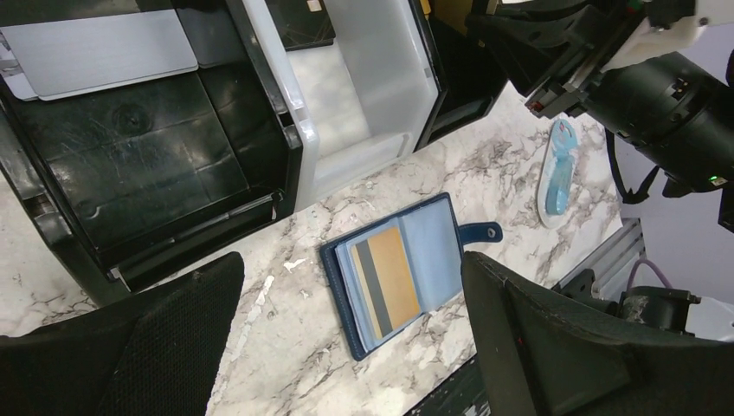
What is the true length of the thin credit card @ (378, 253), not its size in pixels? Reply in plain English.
The object referred to as the thin credit card @ (378, 253) is roughly 8.5 centimetres long.
